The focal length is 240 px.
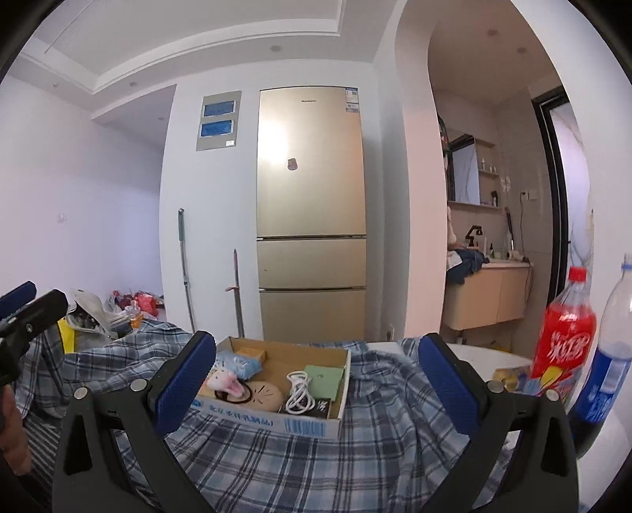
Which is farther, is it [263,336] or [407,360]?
[263,336]

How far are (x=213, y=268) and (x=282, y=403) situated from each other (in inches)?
60.79

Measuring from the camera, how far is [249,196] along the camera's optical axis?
63.68 inches

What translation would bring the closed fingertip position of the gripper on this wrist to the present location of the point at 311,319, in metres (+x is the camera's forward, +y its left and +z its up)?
(1.052, 0.021, -0.237)

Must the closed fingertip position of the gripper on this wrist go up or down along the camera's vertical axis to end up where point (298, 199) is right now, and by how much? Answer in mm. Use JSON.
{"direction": "up", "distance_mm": 337}

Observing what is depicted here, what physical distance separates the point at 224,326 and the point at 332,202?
1242 mm

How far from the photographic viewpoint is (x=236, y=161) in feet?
5.201

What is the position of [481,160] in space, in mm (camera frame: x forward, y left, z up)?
(1551, -1395, 870)

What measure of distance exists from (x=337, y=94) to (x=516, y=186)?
5.418 ft

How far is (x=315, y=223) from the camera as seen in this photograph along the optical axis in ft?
3.717

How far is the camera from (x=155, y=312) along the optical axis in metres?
2.598

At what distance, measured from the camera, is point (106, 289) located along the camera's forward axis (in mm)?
2140

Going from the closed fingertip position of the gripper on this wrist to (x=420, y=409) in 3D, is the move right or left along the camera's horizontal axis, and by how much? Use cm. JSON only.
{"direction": "right", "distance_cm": 14.0}

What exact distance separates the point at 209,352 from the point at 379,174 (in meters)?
1.750

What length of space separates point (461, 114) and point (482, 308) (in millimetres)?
1604

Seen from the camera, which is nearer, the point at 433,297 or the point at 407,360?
the point at 407,360

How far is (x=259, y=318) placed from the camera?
1.707 metres

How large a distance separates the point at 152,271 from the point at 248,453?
3.638 meters

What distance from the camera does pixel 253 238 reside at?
5.415ft

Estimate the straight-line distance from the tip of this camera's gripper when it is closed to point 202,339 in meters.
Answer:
0.062

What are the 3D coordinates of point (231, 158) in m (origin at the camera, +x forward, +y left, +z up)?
(1.581, 0.610, 0.764)

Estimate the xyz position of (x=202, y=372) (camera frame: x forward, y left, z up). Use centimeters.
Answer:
(8.8, 4.8, -4.6)

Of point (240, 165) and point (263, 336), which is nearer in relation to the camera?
point (263, 336)

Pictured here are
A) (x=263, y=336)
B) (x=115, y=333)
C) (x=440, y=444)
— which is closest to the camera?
(x=440, y=444)

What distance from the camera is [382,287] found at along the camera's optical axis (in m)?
1.705

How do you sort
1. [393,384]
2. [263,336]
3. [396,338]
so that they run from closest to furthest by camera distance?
1. [393,384]
2. [263,336]
3. [396,338]

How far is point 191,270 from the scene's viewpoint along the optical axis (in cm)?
166.9
